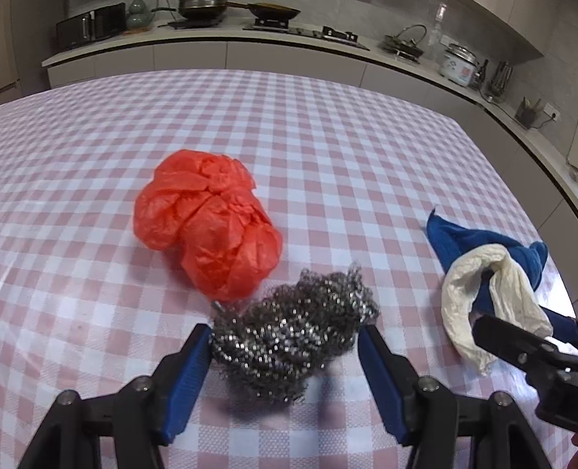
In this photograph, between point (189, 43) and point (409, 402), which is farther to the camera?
point (189, 43)

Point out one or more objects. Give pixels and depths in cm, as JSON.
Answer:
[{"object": "towel", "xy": [487, 307], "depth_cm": 16.5}, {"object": "steel wool scourer", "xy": [291, 335], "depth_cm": 10.7}, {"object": "crumpled red plastic bag", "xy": [210, 231], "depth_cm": 13.0}]

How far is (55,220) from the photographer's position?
0.545 feet

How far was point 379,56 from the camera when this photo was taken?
129.6 cm

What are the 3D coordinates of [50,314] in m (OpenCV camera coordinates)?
(-0.150, 0.046, 0.119)

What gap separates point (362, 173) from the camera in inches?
10.19

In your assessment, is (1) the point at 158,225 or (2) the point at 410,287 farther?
(2) the point at 410,287

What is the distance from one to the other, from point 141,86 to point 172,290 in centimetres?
39.2

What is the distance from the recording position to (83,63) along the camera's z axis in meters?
1.134

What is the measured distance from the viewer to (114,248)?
160mm

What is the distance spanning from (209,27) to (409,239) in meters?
1.758

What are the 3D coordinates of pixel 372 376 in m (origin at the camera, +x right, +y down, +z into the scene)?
(0.033, 0.055, 0.094)

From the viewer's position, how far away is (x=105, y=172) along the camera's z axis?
20.9cm

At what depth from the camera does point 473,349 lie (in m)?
0.131

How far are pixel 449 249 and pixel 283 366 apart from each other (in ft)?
0.576

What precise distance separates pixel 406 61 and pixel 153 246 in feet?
6.266

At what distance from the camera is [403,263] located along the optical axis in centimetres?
19.0

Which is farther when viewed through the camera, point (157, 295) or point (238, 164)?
point (238, 164)
